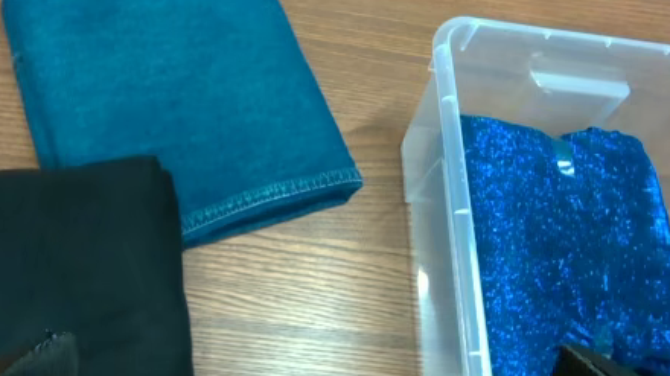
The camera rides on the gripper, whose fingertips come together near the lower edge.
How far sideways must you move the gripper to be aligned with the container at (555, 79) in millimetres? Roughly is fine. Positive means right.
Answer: +195
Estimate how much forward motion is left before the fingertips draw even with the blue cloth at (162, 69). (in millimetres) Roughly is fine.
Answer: 322
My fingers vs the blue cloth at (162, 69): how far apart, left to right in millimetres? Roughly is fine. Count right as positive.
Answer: -119
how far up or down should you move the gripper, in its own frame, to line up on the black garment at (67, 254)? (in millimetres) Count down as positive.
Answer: +101
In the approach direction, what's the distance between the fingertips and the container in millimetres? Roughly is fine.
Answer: 321
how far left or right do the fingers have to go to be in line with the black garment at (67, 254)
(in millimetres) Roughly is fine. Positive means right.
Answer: -151
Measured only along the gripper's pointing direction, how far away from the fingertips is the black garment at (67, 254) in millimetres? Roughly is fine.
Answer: 184
